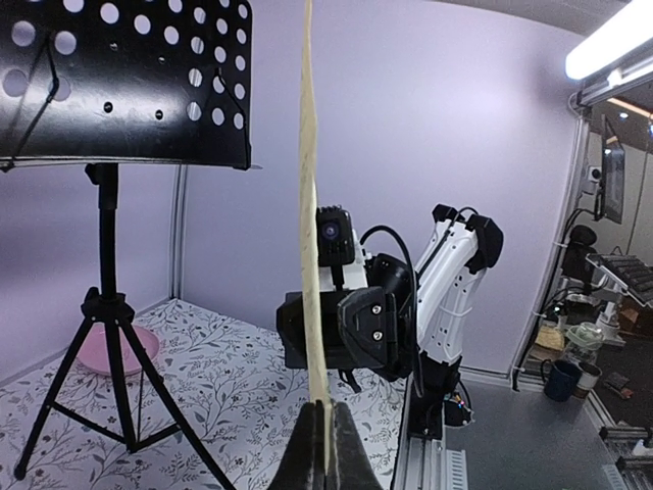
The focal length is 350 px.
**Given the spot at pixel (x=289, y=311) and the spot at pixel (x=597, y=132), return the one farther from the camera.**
Comparing the spot at pixel (x=289, y=311) with the spot at pixel (x=597, y=132), the object at greater depth is the spot at pixel (x=597, y=132).

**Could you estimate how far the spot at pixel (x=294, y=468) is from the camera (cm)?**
The range from the camera to the spot at pixel (x=294, y=468) is 6.1 cm.

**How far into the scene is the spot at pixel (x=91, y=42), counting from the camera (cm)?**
From where the picture was taken, the spot at pixel (x=91, y=42) is about 23.1 cm away.

